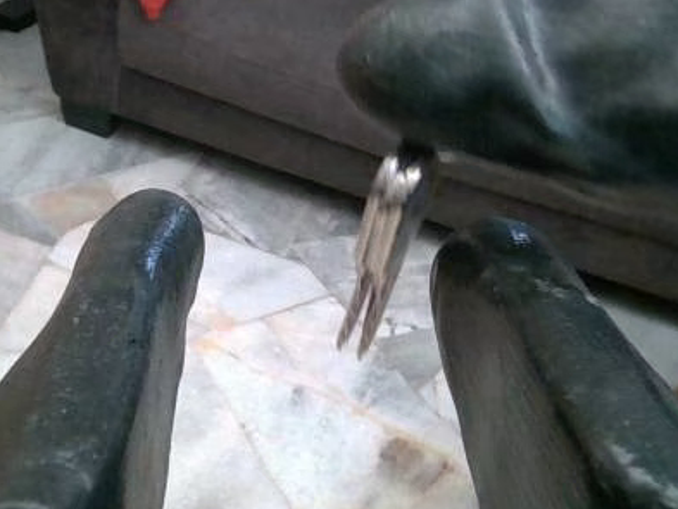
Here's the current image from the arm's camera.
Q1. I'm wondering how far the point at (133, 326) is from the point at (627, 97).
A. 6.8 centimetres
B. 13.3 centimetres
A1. A

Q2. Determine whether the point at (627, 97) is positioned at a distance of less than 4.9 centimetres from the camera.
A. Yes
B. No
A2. B

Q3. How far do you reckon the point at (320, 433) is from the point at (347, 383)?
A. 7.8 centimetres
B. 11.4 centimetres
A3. B

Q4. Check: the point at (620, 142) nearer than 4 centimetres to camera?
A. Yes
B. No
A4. B

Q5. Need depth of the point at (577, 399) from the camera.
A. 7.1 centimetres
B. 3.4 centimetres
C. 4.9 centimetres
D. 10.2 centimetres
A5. A

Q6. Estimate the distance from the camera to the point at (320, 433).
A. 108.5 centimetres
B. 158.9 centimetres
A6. A

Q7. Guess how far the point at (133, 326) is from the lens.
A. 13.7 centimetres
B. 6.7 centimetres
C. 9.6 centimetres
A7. B

